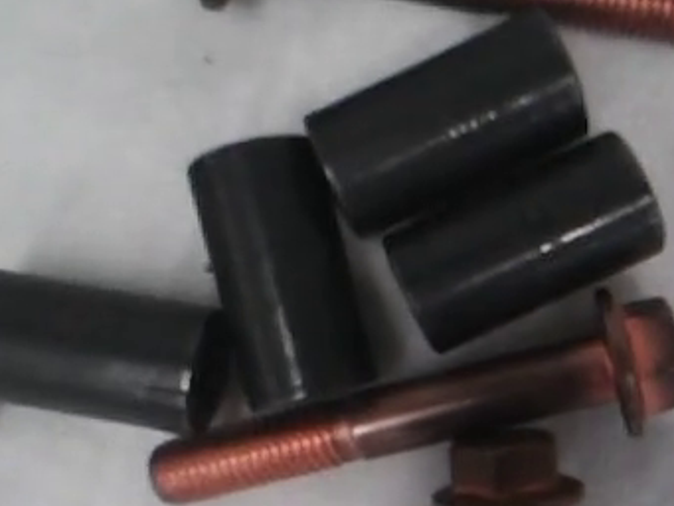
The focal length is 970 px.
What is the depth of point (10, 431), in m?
0.143
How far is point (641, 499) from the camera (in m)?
0.143
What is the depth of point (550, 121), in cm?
12.7
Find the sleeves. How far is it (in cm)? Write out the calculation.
Position in the image: (520, 238)
Edge pixels: (405, 298), (649, 184)
Span in pixels = sqrt((649 - 405)^2 + (298 - 184)^2) = 269 px
Physical span: about 3.5 cm
Distance = focal length * physical span / span in pixels = 970 * 3.5 / 269 = 12.6 cm
